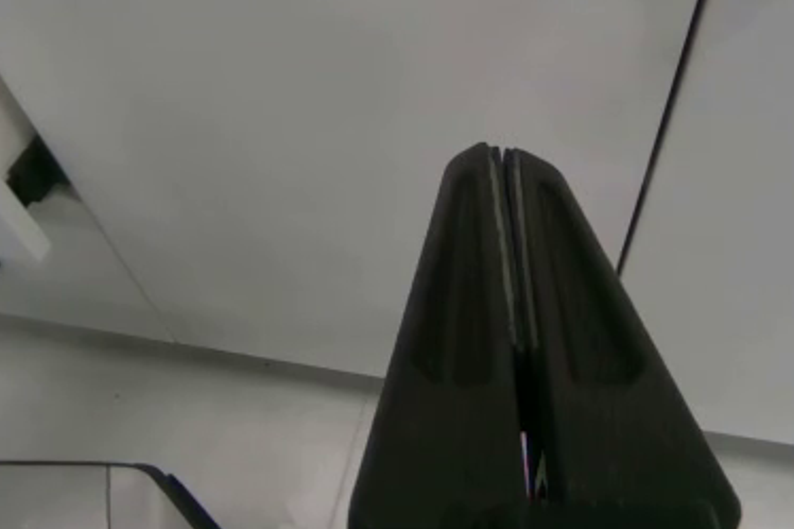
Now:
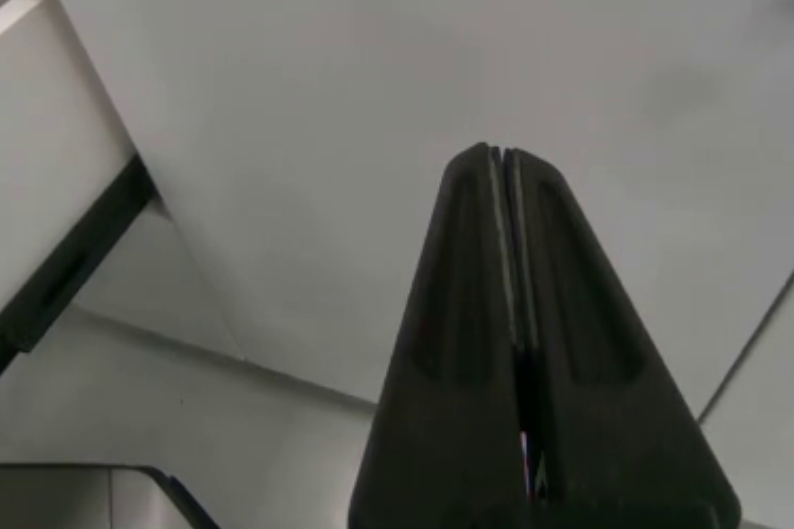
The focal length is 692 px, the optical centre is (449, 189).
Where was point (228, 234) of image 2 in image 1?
[140, 209]
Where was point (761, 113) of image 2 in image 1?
[590, 16]
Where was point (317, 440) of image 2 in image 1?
[260, 416]
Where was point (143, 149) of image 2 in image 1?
[44, 130]
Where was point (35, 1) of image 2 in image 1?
out of view
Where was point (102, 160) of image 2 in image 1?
[2, 143]
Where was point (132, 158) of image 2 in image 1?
[33, 138]
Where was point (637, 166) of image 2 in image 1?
[499, 82]
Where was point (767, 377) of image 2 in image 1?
[649, 274]
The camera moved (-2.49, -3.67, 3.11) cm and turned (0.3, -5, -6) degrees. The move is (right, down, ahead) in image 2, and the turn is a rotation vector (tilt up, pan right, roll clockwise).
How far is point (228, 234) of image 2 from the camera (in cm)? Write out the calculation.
In image 1: (140, 209)
Lens distortion: small
Without the rotation = (140, 209) rotated by (-0.3, 5, 6) degrees = (209, 184)
Shift in y = 184 - 234 = -50 px
Pixels from centre = 184 - 189 = -5 px
Depth = (focal length * move down - pixels from centre * move ahead) / shift = (692 * (-3.67) - (-5) * 3.11) / (-50) = (-2539.64 - (-15.55)) / (-50) = -2524.09 / (-50) = 50.5 cm
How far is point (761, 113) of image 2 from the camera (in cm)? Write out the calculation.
In image 1: (590, 16)
Lens distortion: small
Without the rotation = (590, 16) rotated by (-0.3, 5, 6) degrees = (672, 35)
Shift in x = 672 - 761 = -89 px
Pixels from centre = 672 - 449 = 223 px
Depth = (focal length * move right - pixels from centre * move ahead) / shift = (692 * (-2.49) - 223 * 3.11) / (-89) = (-1723.08 - 693.53) / (-89) = -2416.61 / (-89) = 27.2 cm
